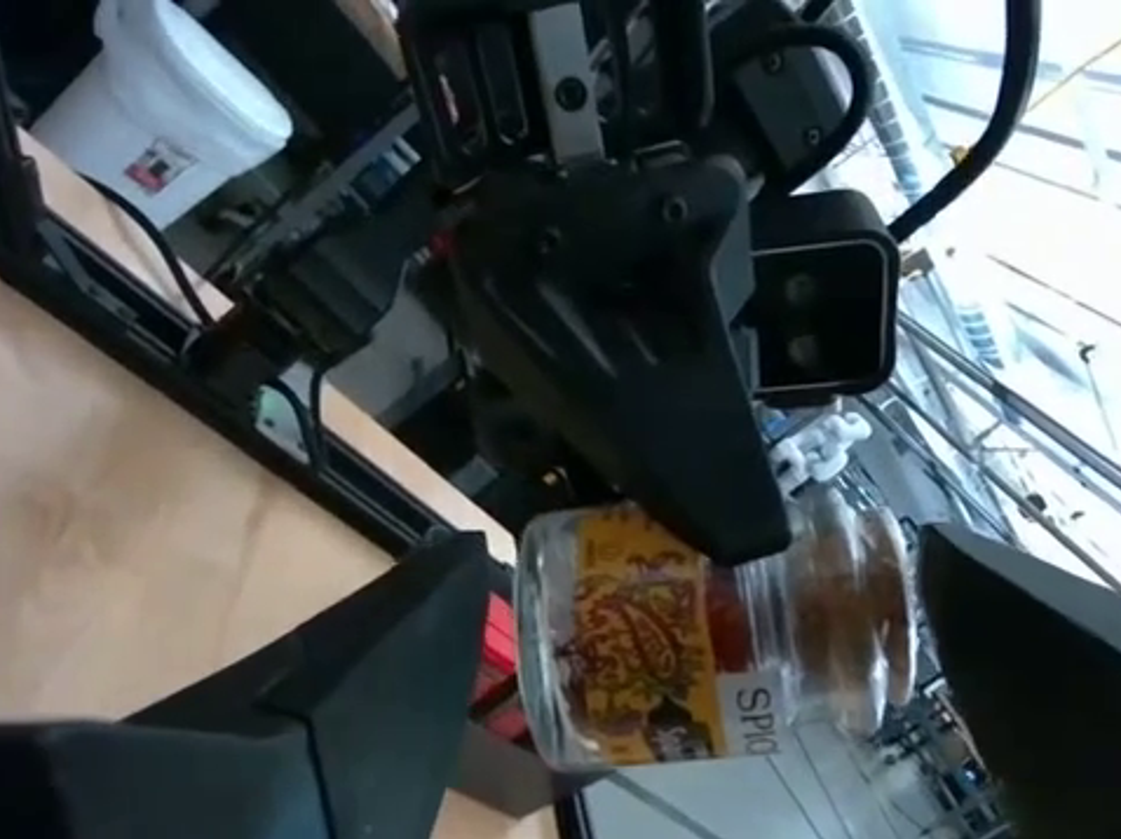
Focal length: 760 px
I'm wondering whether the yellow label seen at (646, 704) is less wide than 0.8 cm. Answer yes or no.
no
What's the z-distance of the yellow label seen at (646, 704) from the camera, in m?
about 0.108 m
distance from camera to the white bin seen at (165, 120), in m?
about 1.741 m
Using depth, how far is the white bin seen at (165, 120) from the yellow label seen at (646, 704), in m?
about 2.087 m
